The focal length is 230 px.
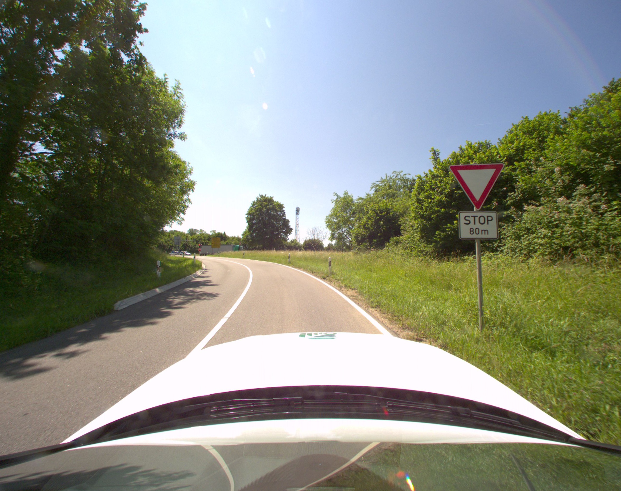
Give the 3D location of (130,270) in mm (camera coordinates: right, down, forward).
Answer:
(-10216, 1442, 12861)

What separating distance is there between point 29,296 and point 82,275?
9.32 ft

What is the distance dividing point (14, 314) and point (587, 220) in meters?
14.4

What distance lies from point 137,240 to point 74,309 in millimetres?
10269

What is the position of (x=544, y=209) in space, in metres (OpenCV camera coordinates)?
(7.26, -1.09, 7.35)

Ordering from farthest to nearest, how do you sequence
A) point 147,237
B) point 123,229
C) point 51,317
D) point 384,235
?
point 384,235
point 147,237
point 123,229
point 51,317

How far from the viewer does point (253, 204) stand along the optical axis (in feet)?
184

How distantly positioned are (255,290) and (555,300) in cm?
765

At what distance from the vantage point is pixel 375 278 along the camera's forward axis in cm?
1048

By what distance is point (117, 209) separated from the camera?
451 inches

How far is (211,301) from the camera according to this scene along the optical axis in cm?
672

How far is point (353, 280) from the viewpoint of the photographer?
9582mm

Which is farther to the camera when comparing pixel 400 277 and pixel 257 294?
pixel 400 277

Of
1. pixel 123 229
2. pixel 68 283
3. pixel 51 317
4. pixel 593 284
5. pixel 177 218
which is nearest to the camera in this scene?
pixel 593 284

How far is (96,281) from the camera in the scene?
31.9 ft

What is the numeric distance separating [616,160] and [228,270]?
58.4ft

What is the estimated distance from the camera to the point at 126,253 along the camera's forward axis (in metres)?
14.6

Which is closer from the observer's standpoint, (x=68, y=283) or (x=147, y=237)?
(x=68, y=283)

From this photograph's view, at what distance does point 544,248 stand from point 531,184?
2693mm

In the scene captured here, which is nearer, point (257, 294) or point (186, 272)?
point (257, 294)

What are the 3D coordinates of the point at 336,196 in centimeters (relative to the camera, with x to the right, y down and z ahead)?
(295, -631, 3117)

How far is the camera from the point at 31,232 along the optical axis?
8.51m

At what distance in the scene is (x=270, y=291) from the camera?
26.3ft
